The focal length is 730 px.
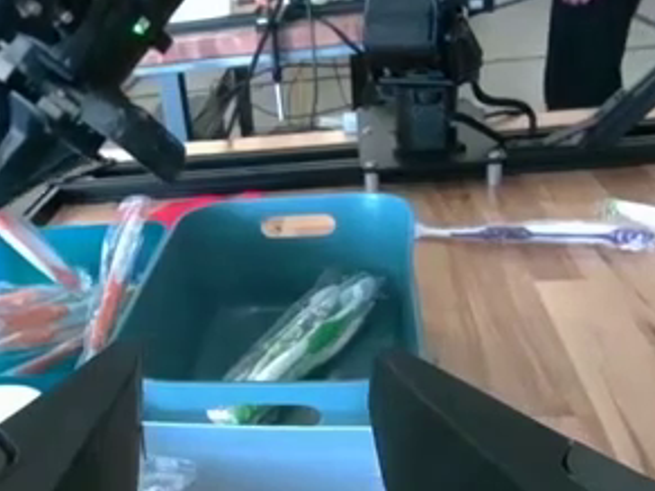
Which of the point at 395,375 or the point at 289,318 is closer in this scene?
the point at 395,375

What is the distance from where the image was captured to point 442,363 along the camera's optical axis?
43.5 cm

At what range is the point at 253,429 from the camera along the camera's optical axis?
284 millimetres

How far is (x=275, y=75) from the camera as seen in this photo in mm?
1769

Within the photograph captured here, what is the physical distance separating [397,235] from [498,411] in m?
0.388

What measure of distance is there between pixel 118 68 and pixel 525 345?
0.280m

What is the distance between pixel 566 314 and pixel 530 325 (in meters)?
0.027

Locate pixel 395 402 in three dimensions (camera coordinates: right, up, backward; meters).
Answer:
(0.008, -0.020, -0.097)

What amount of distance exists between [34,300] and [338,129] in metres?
0.479

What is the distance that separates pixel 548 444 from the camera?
0.078m

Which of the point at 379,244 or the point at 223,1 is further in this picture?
the point at 223,1

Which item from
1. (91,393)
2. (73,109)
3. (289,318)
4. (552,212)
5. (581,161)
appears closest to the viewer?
(91,393)

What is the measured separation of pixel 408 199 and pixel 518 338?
23.3 cm

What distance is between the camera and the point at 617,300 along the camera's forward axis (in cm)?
48.7

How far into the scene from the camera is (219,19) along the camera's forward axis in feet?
5.917

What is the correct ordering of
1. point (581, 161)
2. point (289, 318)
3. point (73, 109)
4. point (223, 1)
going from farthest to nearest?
point (223, 1)
point (581, 161)
point (289, 318)
point (73, 109)

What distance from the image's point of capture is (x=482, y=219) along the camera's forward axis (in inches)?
24.07

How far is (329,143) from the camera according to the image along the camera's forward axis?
30.83 inches

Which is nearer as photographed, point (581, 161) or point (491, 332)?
point (491, 332)

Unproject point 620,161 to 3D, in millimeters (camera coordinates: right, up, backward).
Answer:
(251, 74, -694)

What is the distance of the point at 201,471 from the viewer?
29.2 cm

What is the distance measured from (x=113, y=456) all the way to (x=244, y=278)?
0.417m

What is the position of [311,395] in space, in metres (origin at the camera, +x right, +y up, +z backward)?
(-0.007, -0.060, -0.293)
